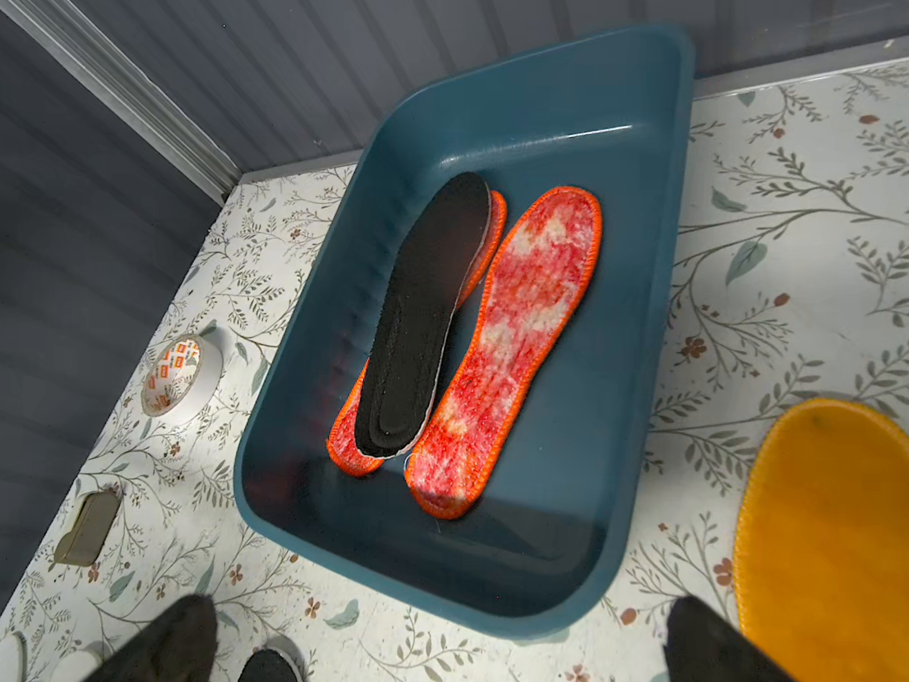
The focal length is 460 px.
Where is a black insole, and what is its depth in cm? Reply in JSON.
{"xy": [424, 312], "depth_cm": 35.2}
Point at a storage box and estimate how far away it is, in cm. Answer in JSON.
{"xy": [517, 116], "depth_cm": 37.3}
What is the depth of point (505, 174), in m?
0.397
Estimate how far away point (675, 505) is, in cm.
24.2
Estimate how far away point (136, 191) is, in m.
0.629
